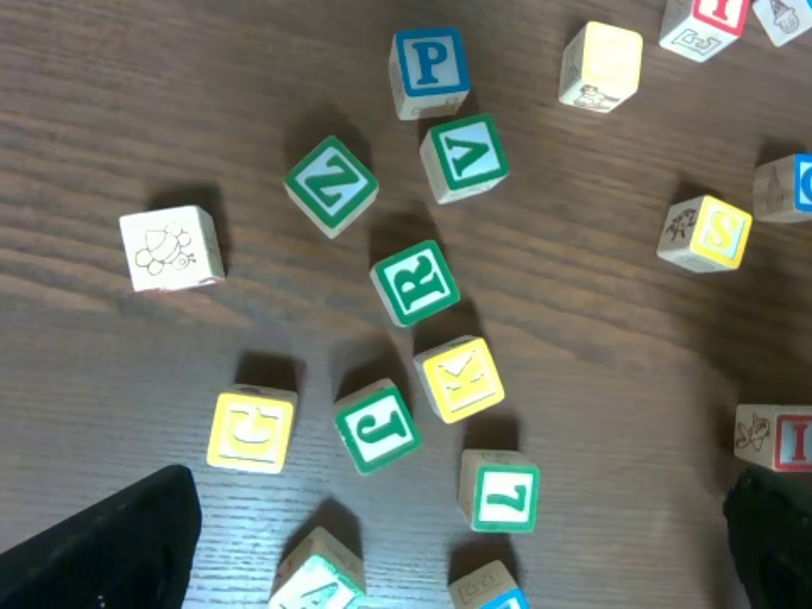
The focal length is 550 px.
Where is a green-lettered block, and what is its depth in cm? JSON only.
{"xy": [378, 430], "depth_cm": 23.5}
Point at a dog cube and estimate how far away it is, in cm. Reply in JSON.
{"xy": [427, 61], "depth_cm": 24.3}
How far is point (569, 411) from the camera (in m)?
0.287
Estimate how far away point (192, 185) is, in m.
0.249
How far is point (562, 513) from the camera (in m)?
0.285
